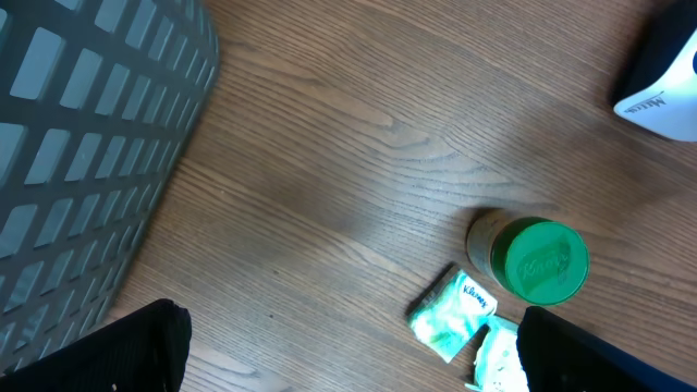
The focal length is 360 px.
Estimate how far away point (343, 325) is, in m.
0.352
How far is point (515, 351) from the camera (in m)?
0.327
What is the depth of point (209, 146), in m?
0.336
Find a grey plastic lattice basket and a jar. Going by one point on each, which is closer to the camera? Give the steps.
Grey plastic lattice basket: at (110, 60), depth ~ 16.2 cm
Jar: at (526, 249), depth ~ 26.4 cm
Comparison: 16.2 < 26.4
Answer: grey plastic lattice basket
